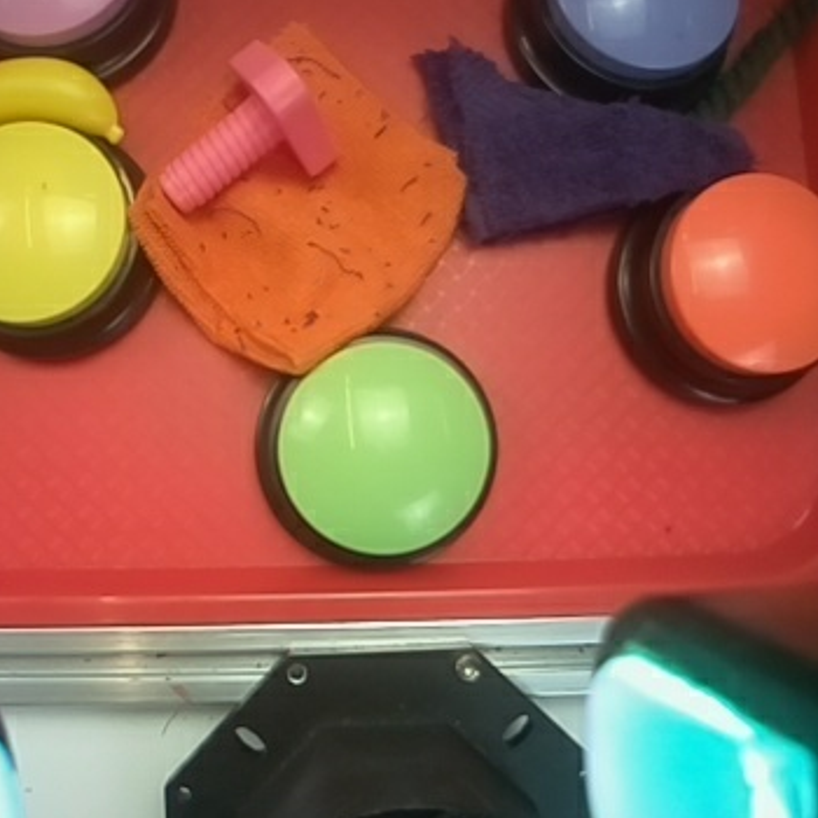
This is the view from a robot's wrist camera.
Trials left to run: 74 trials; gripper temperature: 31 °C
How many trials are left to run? There are 74 trials left to run.
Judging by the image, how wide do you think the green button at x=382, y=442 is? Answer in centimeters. 8.3 cm
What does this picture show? It shows a close view from above of a red tray with colourful domed buttons, cloths and plastic toys on it.
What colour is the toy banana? Bright yellow
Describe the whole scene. A red tray holds several round, domed buttons with black bases, along with two pieces of cloth, a toy bolt and a toy banana. Below the tray are a metal rail and a black plate with screws and slots. A glossy cyan shape with a dark edge fills the lower right corner.
